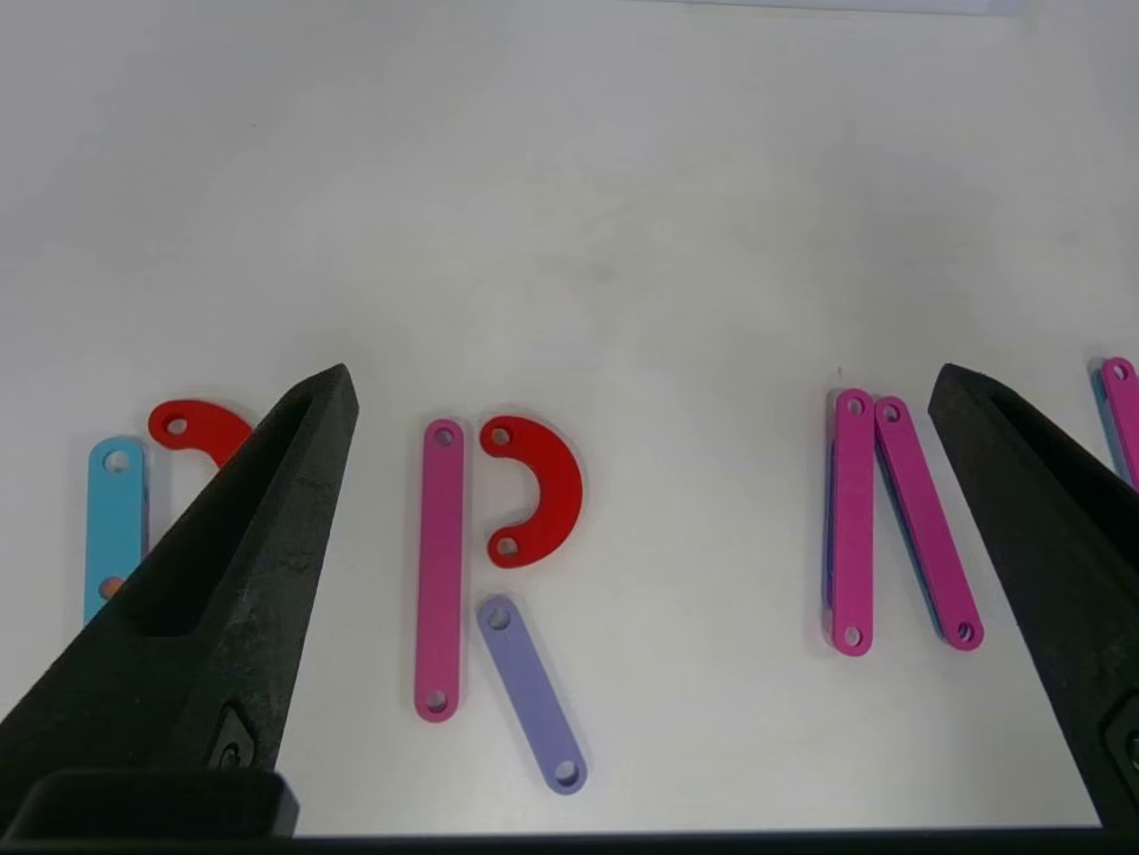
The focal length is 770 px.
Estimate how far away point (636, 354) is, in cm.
38.1
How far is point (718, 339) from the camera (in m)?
0.393
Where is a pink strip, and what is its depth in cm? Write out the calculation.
Pixel: (441, 518)
Opposite edges: (436, 721), (447, 420)
Size in pixels = √((447 - 436)² + (721 - 420)²) = 301 px
Real size ≈ 12.9 cm
Distance from the camera = focal length · real size / size in pixels = 770 · 12.9 / 301 = 33.0 cm
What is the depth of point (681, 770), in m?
0.337
